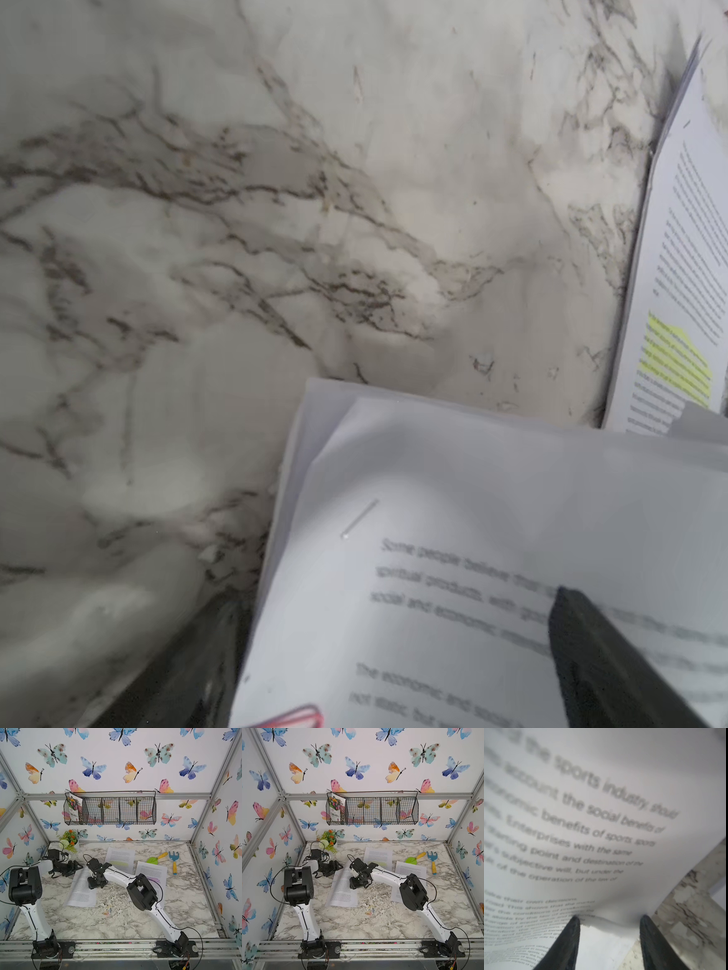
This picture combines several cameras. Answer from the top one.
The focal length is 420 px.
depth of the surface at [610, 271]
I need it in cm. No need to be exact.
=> roughly 20 cm
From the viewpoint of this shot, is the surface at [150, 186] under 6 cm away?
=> no
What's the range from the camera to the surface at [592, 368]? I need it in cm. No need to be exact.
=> roughly 19 cm
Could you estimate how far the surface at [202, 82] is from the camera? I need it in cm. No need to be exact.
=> roughly 9 cm
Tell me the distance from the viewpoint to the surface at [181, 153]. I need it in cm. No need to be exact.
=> roughly 9 cm
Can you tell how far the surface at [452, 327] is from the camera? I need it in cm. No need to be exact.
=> roughly 14 cm
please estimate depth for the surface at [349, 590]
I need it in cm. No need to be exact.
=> roughly 10 cm
